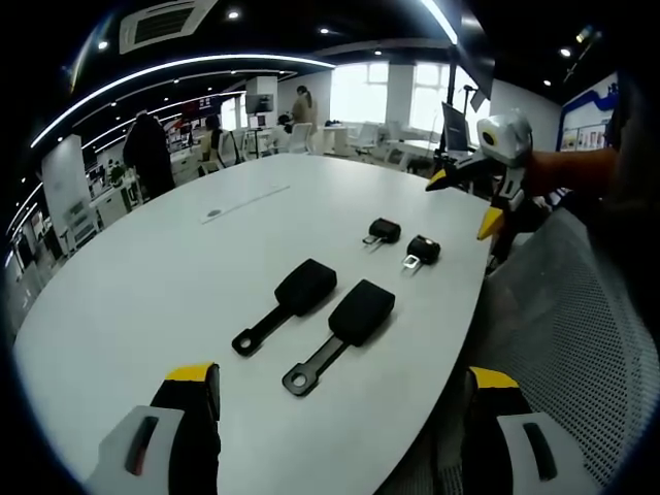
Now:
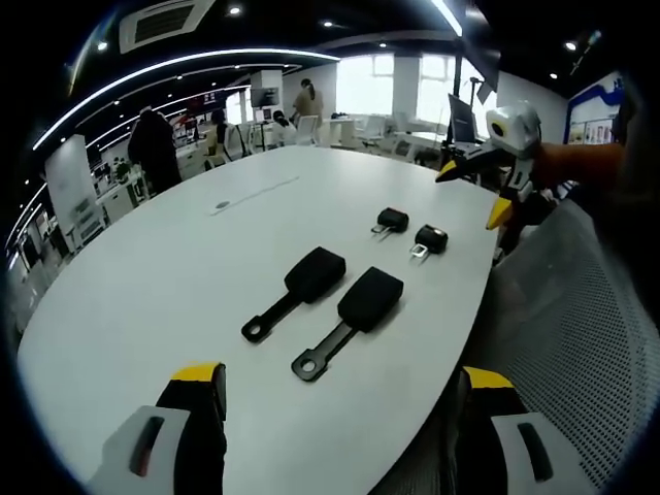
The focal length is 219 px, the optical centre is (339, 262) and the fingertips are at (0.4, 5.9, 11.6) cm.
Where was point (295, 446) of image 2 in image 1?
[287, 459]
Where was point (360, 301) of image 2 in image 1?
[351, 315]
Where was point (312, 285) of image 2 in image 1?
[303, 297]
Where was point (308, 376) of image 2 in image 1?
[299, 391]
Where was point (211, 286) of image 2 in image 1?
[202, 296]
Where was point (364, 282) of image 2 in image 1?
[355, 295]
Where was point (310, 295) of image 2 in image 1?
[301, 308]
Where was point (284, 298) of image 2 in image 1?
[274, 311]
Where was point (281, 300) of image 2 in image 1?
[271, 313]
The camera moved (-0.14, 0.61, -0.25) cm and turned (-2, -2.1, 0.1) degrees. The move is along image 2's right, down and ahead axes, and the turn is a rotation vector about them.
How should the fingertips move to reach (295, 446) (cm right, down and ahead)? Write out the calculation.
Same point in image 1: (287, 459)
Lens distortion: too large to triangulate
Depth ≈ 14.1 cm
Right of the camera ≈ -3.9 cm
Down from the camera ≈ 16.3 cm
From the fingertips = (right, down, depth) − fingertips = (-3.9, 16.3, 14.1) − (0.4, 5.9, 11.6) = (-4.3, 10.4, 2.5) cm
Is that point where the fingertips would close? no
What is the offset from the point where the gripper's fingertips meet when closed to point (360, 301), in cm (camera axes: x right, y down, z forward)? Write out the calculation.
Same point in image 1: (351, 315)
Lens distortion: small
With the camera's turn undone = (351, 315) rotated by (2, 2.1, -0.1) degrees = (359, 307)
Shift in y = 307 − 301 = 6 px, too small to triangulate
Depth ≈ 23.4 cm
Right of the camera = (x − centre x) × depth / focal length = (360 − 339) × 23.4 / 219 = 2.2 cm
Down from the camera = (y − centre y) × depth / focal length = (301 − 262) × 23.4 / 219 = 4.2 cm
From the fingertips = (right, down, depth) − fingertips = (2.2, 4.2, 23.4) − (0.4, 5.9, 11.6) = (1.8, -1.7, 11.8) cm
Is that point where the fingertips would close? no
